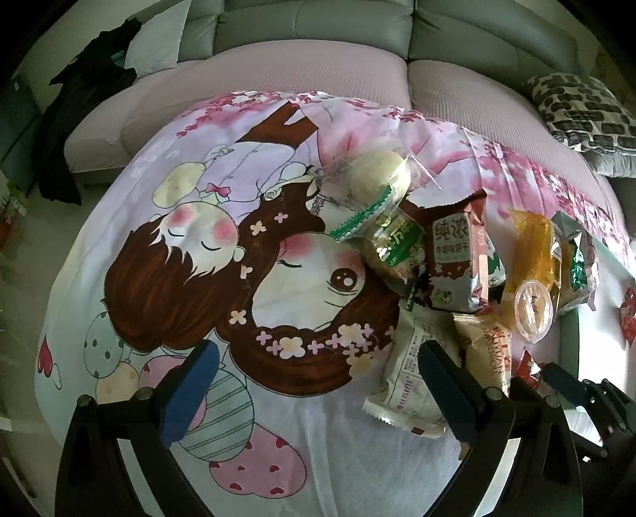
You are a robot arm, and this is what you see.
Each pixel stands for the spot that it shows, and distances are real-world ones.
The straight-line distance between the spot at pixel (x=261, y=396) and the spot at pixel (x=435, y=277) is 14.5 cm.
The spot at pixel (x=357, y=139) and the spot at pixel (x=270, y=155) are 10.0 cm apart.
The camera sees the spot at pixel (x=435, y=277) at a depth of 15.8 cm.
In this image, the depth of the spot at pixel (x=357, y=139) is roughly 24.3 cm.
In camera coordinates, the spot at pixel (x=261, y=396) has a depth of 14.4 cm.
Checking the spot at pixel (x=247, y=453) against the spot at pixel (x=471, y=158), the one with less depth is the spot at pixel (x=247, y=453).
